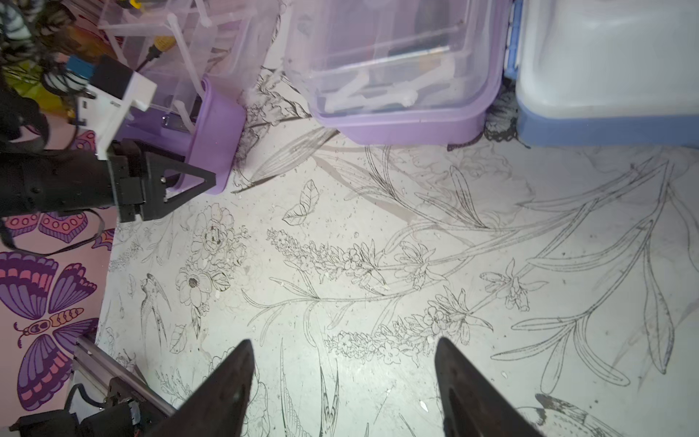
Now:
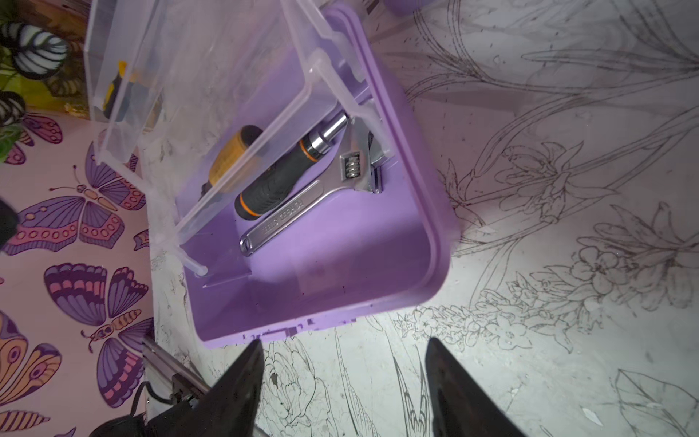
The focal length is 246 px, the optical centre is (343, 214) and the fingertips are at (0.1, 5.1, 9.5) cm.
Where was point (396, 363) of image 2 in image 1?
[321, 371]
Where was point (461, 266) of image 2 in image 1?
[370, 307]
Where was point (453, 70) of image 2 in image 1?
[381, 187]
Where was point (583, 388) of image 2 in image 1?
[422, 388]
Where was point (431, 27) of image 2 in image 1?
[373, 157]
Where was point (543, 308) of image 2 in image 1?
[408, 340]
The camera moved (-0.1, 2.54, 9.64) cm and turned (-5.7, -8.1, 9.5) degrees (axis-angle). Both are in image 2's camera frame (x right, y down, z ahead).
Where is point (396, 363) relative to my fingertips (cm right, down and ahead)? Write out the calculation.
Same point in image 1: (321, 371)
Lens distortion: small, but non-square pixels can throw off triangulation
Depth ≈ 19.8 cm
Right of the camera ≈ 4.3 cm
Down from the camera ≈ 11.2 cm
Offset = (right, down, depth) − fingertips = (4.3, 11.2, 19.8) − (0.1, 5.1, 9.5) = (4.2, 6.1, 10.3) cm
Between the fingers? no
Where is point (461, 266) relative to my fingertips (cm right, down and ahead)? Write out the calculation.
Same point in image 1: (370, 307)
Lens distortion: small
With the camera's turn undone = (370, 307) rotated by (5.7, 8.1, -9.5) degrees = (418, 274)
Shift in x = 418 − 461 = -43 px
Pixels from centre = 418 − 343 = 75 px
Depth = (focal length × move right − pixels from centre × move ahead) ÷ shift = (246 × (-0.1) − 75 × 9.64) ÷ (-43) = (-24.6 − 723) ÷ (-43) = -747.6 ÷ (-43) = 17.4 cm
Right of the camera ≈ 8.4 cm
Down from the camera ≈ 3.4 cm
Offset = (right, down, depth) − fingertips = (8.4, 3.4, 17.4) − (0.1, 5.1, 9.5) = (8.3, -1.7, 7.9) cm
Between the fingers? no
